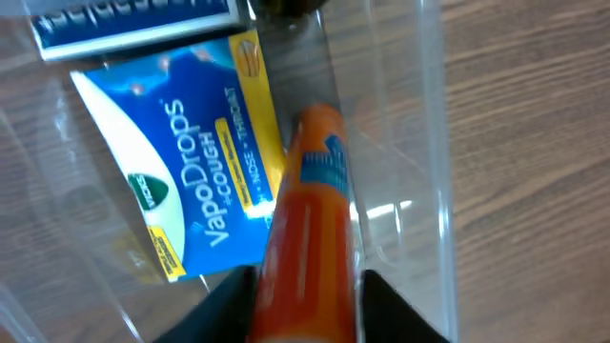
camera-to-orange tube at [307, 204] distance ... 10 cm
camera-to-pixel [233, 142] distance ... 14 cm
farther object (pixel [592, 134] | pixel [187, 269]) ... pixel [592, 134]
range delta pixel [515, 148] minus pixel [181, 277] ... 3 cm
pixel [233, 142] / the orange tube at [307, 204] distance ... 6 cm
pixel [27, 87] camera distance ... 16 cm
